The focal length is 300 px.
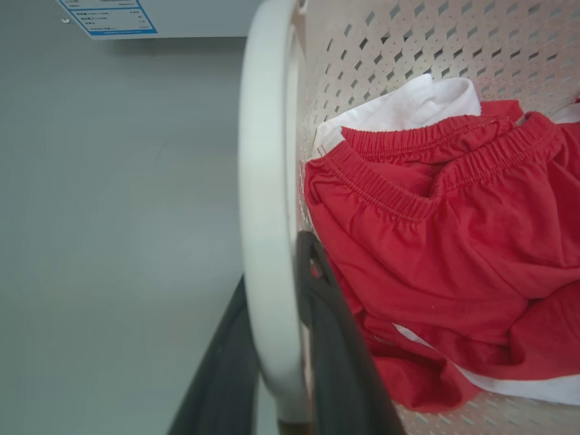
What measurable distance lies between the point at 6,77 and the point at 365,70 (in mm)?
302

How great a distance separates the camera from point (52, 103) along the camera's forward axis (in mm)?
242

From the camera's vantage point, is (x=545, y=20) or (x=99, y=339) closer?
(x=545, y=20)

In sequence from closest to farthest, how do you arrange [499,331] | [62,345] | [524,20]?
1. [524,20]
2. [499,331]
3. [62,345]

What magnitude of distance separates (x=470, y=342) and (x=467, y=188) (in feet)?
0.314

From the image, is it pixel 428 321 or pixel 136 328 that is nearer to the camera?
pixel 428 321

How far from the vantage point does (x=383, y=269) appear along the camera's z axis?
0.564 ft

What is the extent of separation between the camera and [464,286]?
0.550ft

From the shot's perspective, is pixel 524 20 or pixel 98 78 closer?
pixel 524 20

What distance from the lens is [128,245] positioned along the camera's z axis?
0.225m

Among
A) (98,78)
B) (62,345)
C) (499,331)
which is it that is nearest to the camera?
(499,331)

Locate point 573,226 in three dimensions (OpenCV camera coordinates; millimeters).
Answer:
(161, 5, 161)

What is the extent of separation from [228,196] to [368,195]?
0.118 m

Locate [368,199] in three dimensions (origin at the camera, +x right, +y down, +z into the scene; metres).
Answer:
(0.044, -0.010, 0.164)

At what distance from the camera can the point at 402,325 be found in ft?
0.589

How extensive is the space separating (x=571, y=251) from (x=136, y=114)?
0.317 m

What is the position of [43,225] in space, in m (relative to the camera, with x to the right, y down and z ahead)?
(-0.195, 0.006, 0.223)

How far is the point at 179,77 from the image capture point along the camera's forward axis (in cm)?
25.2

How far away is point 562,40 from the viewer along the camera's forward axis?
0.167m

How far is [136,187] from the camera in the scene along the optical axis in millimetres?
234

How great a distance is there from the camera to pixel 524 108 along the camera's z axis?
21.7 cm

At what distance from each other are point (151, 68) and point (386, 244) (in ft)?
0.792

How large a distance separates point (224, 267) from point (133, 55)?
20.1 centimetres
